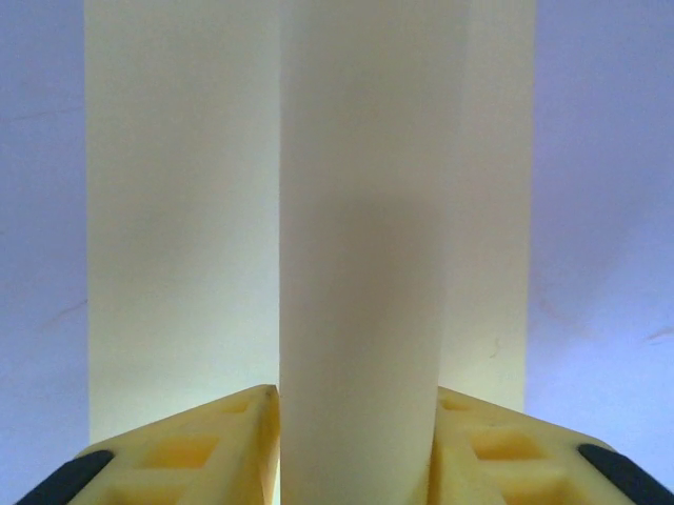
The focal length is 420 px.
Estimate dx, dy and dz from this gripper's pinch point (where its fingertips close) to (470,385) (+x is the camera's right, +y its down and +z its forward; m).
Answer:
(0.038, 0.005, 0.030)

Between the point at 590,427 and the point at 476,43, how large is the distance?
0.398 feet

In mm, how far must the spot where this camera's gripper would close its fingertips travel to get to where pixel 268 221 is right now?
49

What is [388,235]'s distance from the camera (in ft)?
0.215

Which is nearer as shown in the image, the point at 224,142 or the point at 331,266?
the point at 331,266

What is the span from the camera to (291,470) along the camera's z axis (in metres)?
0.074

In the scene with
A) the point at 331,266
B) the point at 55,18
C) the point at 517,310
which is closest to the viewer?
the point at 331,266

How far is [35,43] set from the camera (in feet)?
0.309

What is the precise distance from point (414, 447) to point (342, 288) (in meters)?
0.030

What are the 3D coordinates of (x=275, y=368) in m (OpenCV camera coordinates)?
(-0.017, 0.032, 0.115)

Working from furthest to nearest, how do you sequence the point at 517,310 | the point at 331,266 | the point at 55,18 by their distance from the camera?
the point at 517,310
the point at 55,18
the point at 331,266

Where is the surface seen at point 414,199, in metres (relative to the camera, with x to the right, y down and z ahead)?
(0.012, -0.008, 0.067)

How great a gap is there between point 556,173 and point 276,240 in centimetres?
7.9

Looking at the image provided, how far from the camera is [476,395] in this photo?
124 mm

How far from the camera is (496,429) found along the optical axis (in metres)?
0.071

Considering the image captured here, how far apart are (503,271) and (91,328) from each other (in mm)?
113

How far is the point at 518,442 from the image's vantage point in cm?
7.1

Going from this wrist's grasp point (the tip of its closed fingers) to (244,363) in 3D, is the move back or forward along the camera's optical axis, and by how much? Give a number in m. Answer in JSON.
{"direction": "forward", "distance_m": 0.020}

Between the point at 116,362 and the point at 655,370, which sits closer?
the point at 116,362

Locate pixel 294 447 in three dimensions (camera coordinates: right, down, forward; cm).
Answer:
(-0.8, 3.5, 7.3)

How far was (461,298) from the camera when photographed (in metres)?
0.118

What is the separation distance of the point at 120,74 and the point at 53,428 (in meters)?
0.095

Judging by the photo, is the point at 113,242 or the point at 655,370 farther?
the point at 655,370

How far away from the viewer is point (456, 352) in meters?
0.121

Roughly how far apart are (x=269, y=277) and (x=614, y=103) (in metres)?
0.105

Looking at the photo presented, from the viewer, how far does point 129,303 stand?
107 millimetres

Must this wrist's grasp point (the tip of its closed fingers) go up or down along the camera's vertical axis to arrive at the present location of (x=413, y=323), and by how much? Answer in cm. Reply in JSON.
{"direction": "up", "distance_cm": 2.3}
